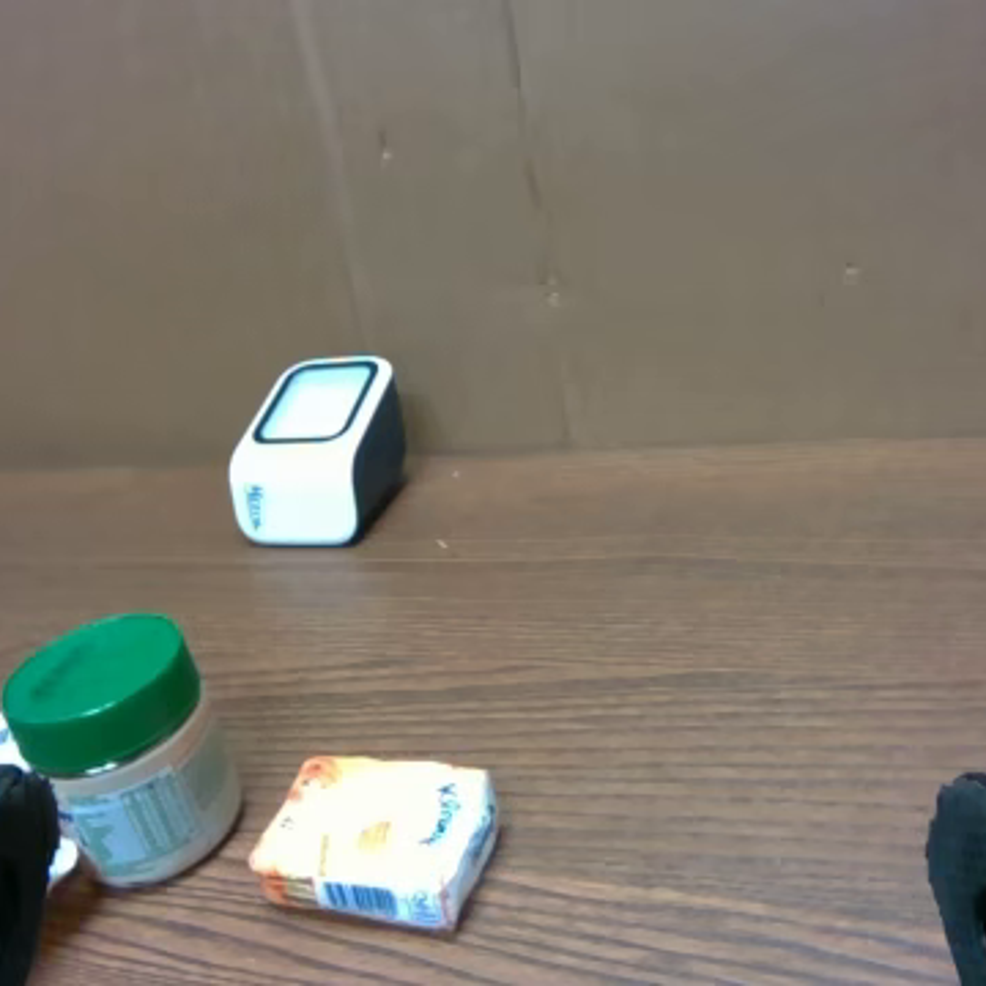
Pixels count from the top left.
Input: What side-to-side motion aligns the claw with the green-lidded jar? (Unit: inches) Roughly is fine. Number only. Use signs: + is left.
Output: 5
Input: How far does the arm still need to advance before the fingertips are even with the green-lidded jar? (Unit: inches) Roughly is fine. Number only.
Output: 7
